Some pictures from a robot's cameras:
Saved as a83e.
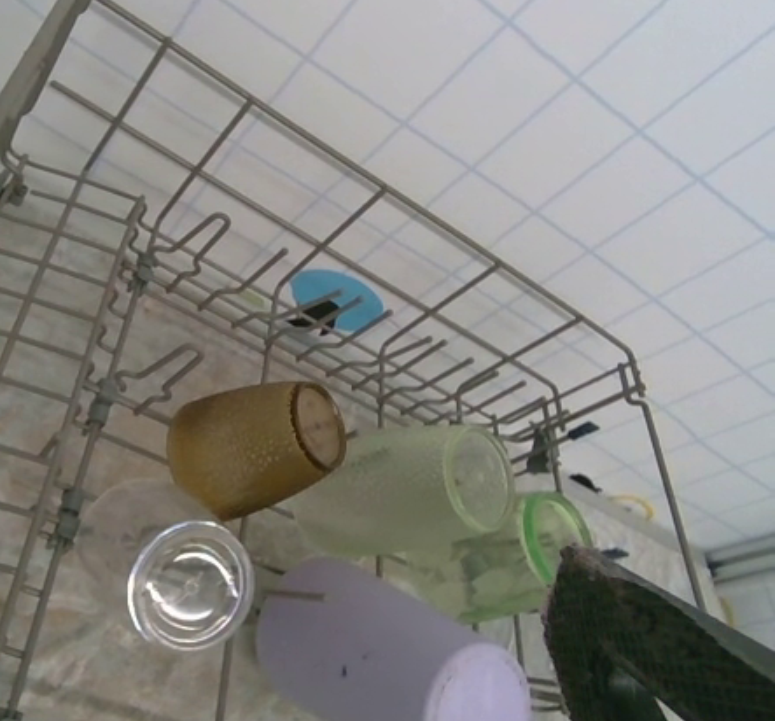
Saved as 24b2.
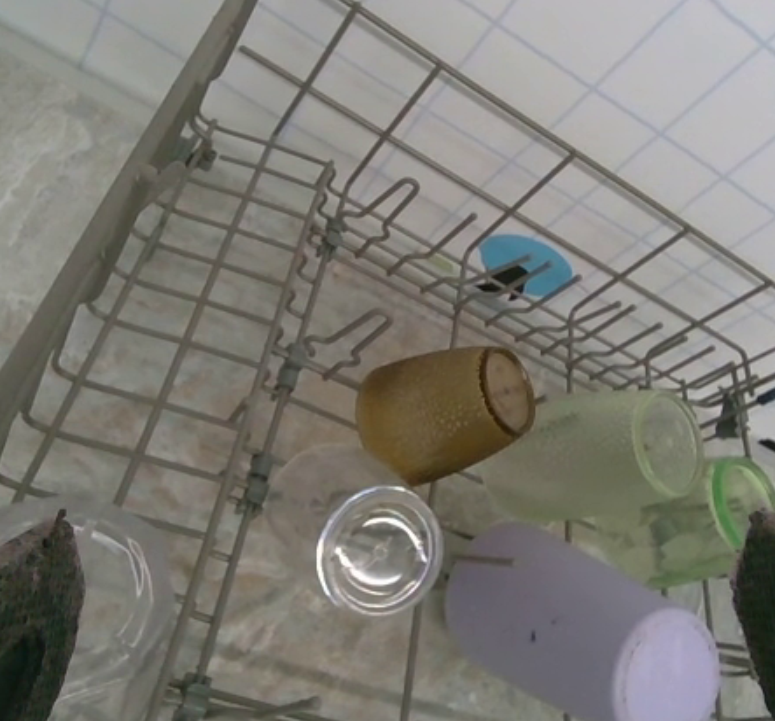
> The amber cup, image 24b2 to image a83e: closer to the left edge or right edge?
left edge
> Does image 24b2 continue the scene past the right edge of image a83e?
no
